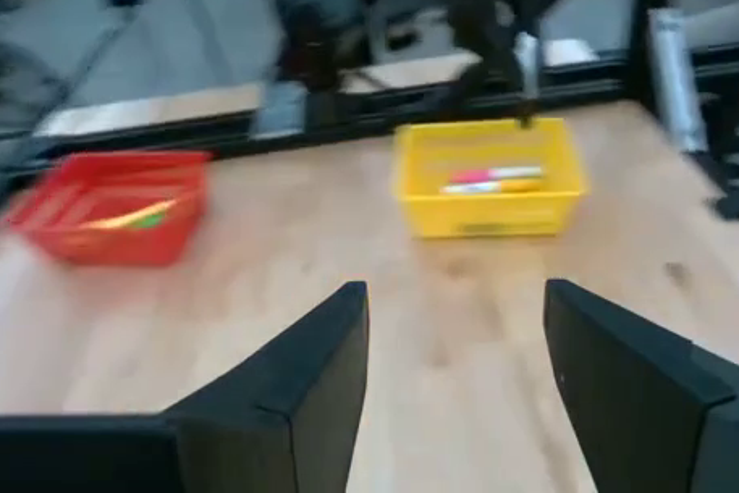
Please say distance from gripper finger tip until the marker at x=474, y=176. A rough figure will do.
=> 42 cm
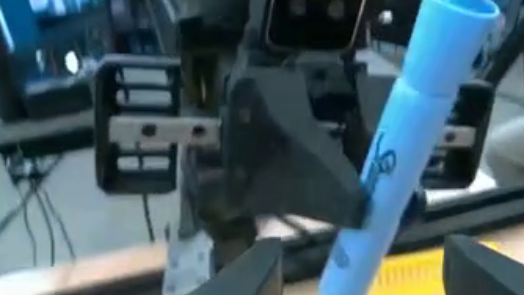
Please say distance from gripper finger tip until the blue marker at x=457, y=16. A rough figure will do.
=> 6 cm
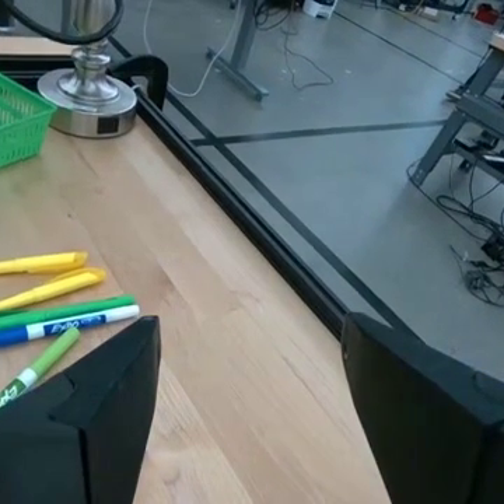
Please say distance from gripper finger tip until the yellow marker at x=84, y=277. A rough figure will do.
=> 29 cm
